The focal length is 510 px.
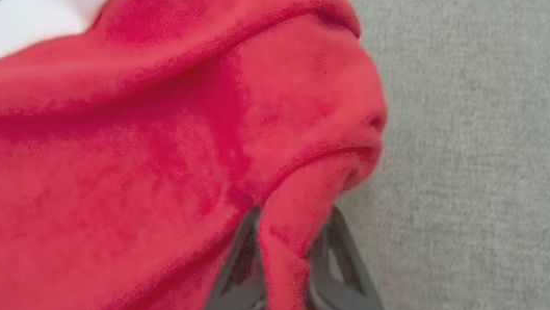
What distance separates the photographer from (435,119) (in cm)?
15.9

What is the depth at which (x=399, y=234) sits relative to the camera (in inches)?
5.24

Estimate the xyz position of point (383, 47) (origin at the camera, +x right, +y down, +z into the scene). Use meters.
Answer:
(0.039, -0.038, 0.185)

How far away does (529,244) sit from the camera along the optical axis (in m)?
0.127

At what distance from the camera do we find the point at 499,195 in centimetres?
13.8

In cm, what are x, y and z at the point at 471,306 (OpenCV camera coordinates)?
(4.8, 3.7, 11.8)

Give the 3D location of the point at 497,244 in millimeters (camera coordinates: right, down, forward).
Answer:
(58, 23, 128)

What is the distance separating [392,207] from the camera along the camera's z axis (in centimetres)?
13.9

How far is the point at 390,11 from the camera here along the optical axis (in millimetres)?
200

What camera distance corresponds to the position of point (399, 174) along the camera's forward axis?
0.146 m

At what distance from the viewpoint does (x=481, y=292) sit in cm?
12.0

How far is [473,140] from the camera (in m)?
0.152
